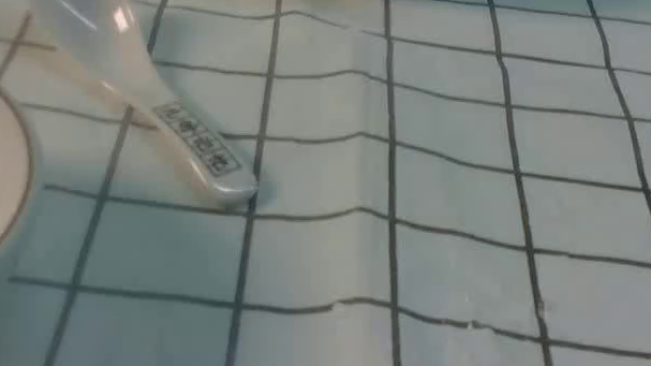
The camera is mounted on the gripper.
**For my depth test, please say which of the surface at 633,55 and the surface at 613,173 is the farther object.**
the surface at 633,55

**Calculate the distance from the surface at 613,173 to the surface at 381,177. A rough figure will do.**
9 cm

**In terms of distance to the camera, which is greater: the surface at 582,313 or the surface at 582,179?**
the surface at 582,179

